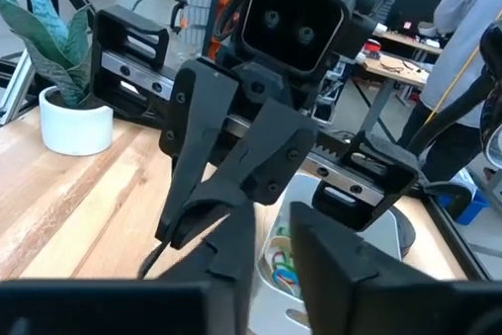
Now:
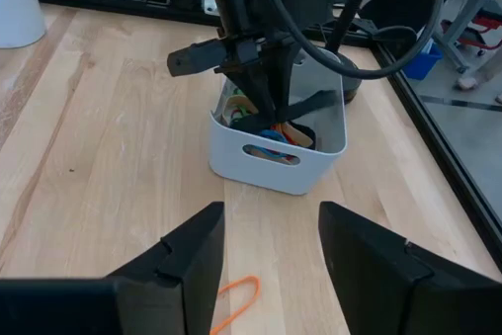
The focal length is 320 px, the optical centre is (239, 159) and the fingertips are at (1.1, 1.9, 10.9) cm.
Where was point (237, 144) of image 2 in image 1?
[281, 307]
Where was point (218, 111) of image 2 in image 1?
[262, 250]
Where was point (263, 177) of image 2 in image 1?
out of view
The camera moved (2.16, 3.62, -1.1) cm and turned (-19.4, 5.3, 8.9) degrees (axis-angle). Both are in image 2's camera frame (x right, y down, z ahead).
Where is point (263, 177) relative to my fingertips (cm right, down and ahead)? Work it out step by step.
Same point in image 1: out of view, so can't triangulate
Depth: about 34.1 cm
Right of the camera = (x - centre x) * depth / focal length = (263 - 239) * 34.1 / 320 = 2.6 cm
Down from the camera = (y - centre y) * depth / focal length = (177 - 159) * 34.1 / 320 = 1.9 cm
Offset = (right, down, depth) - fingertips = (2.6, 1.9, 34.1) - (1.1, 1.9, 10.9) = (1.5, 0.0, 23.2) cm
If I closed now, would that point be between the fingertips? no
